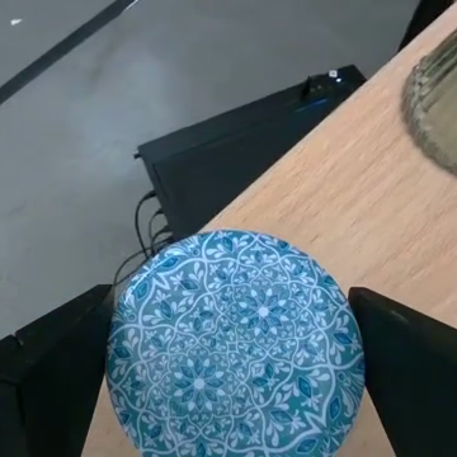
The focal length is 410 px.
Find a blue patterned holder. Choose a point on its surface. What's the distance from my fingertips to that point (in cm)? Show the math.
Where the fingertips would meet: pixel (229, 305), depth ~ 11.0 cm
Blue patterned holder: pixel (234, 370), depth ~ 9.0 cm
Forward = object depth - fingertip depth = 9.0 - 11.0 = -2.0 cm
Right of the fingertips ~ -0.1 cm
Down from the fingertips ~ 1.1 cm
Straight-line distance = sqrt(forward**2 + right**2 + down**2) = sqrt((-2.0)**2 + (-0.1)**2 + 1.1**2) = 2.3 cm
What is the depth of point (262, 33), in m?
1.469
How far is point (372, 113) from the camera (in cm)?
16.3
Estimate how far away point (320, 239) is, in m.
0.145
